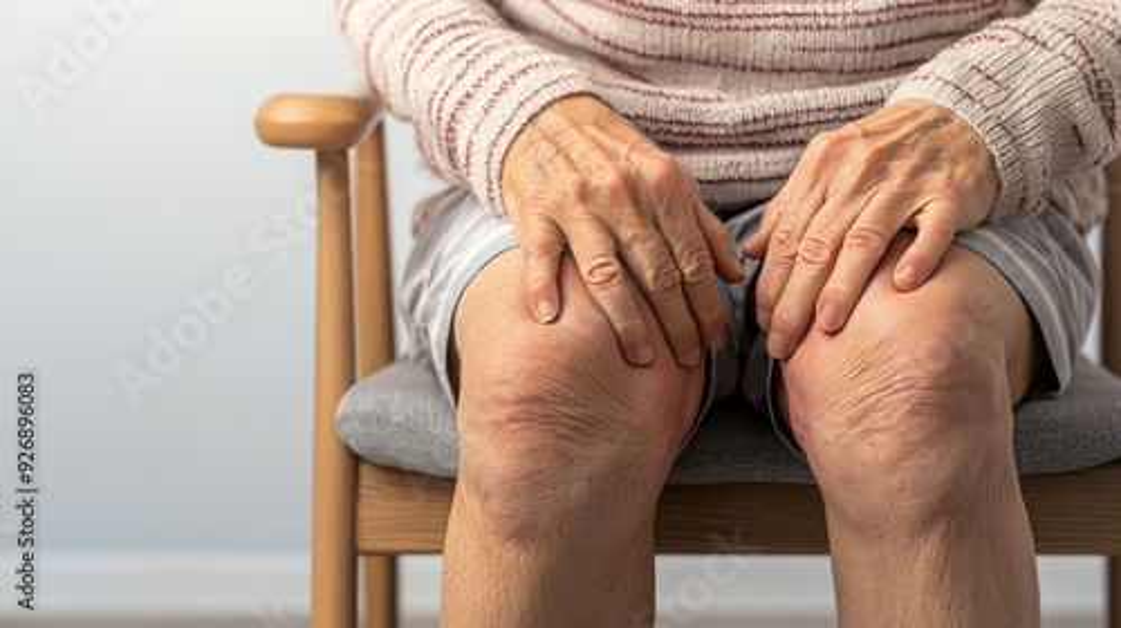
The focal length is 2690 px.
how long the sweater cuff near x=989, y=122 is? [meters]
0.11 meters end to end.
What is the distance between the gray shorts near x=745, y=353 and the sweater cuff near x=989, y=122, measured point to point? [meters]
Around 0.20 meters, point to point.
